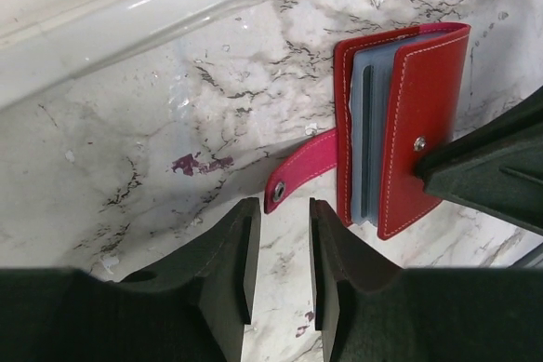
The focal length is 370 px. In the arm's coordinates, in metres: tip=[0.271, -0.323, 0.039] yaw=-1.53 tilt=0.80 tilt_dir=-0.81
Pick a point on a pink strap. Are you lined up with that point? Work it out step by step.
Pink strap: at (314, 157)
Going straight down, the gripper lands at: (263, 194)
Offset right in the image ~ 0.032 m
Offset up in the image ~ 0.008 m
Image right, in the arm's axes = (cos(yaw), sin(yaw)) = (cos(-1.53), sin(-1.53)) = (0.041, -0.999)
Image up, in the arm's axes = (-sin(yaw), cos(yaw)) = (0.999, 0.041)
Move = offset right * image right + offset up * image up = 0.032 * (0.041, -0.999) + 0.008 * (0.999, 0.041) = (0.009, -0.032) m
Target = tip + move = (0.271, -0.323) + (0.009, -0.032) = (0.280, -0.355) m
Length of the move = sqrt(0.009**2 + (-0.032)**2) = 0.033 m
Lined up (within 0.02 m)? 0.033 >= 0.02, so no
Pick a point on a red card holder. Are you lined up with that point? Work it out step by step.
Red card holder: at (429, 66)
Going straight down, the gripper lands at: (263, 194)
Offset right in the image ~ 0.074 m
Offset up in the image ~ 0.052 m
Image right, in the arm's axes = (cos(yaw), sin(yaw)) = (cos(-1.53), sin(-1.53)) = (0.041, -0.999)
Image up, in the arm's axes = (-sin(yaw), cos(yaw)) = (0.999, 0.041)
Move = offset right * image right + offset up * image up = 0.074 * (0.041, -0.999) + 0.052 * (0.999, 0.041) = (0.055, -0.072) m
Target = tip + move = (0.271, -0.323) + (0.055, -0.072) = (0.326, -0.395) m
Length of the move = sqrt(0.055**2 + (-0.072)**2) = 0.091 m
Lined up (within 0.02 m)? 0.091 >= 0.02, so no
